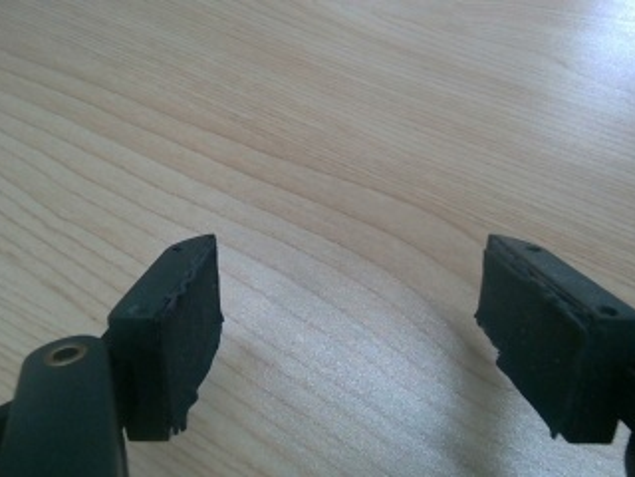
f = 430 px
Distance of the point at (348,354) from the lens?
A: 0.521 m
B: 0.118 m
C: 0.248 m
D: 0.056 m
B
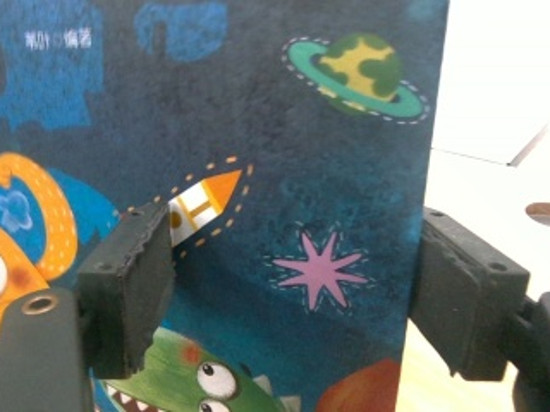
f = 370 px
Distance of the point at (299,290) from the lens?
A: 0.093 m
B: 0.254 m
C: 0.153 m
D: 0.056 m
A
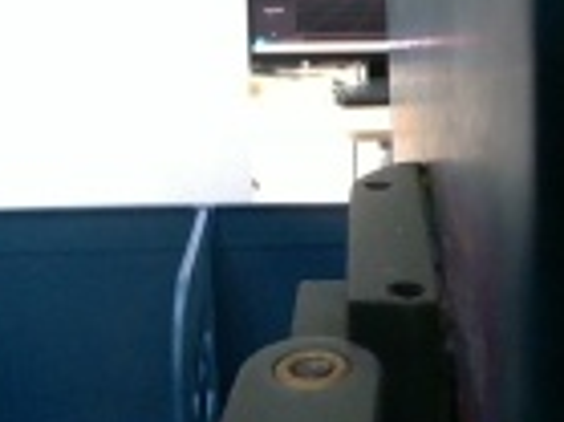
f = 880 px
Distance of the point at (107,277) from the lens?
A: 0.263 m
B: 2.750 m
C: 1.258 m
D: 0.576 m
A
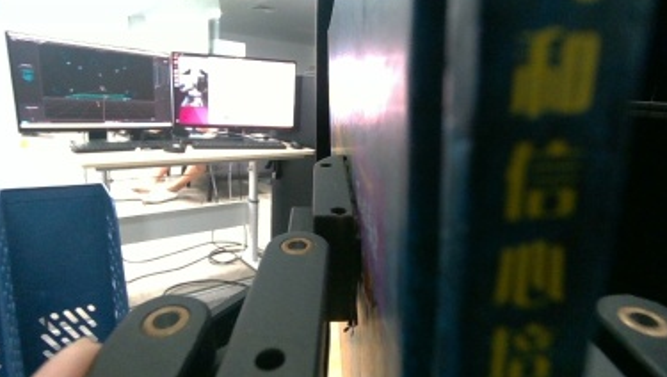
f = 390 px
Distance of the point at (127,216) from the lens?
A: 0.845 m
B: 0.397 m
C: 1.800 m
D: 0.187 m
C
